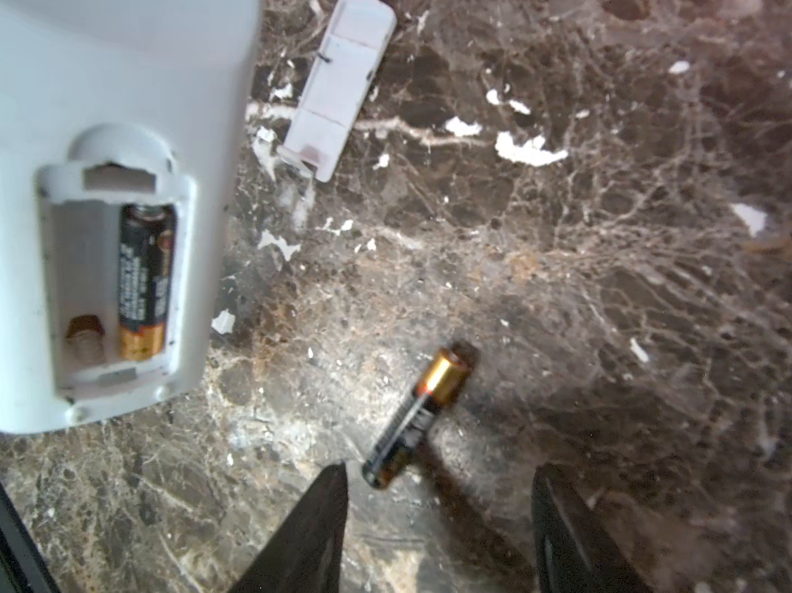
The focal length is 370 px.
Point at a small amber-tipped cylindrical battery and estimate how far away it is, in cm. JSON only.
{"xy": [443, 378], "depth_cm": 10.6}
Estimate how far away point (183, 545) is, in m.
0.144
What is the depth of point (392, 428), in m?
0.112
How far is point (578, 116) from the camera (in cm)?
10.7
